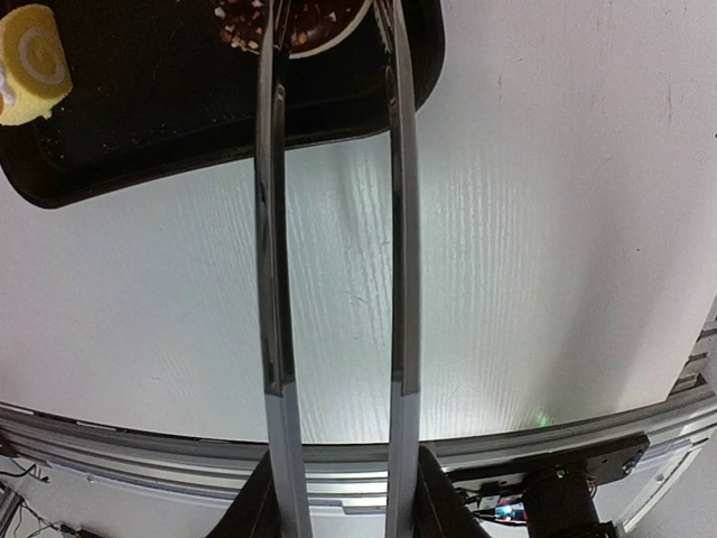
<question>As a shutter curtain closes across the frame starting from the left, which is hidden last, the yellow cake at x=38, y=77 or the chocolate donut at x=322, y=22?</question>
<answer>the chocolate donut</answer>
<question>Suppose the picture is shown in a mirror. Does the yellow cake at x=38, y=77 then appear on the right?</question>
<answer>yes</answer>
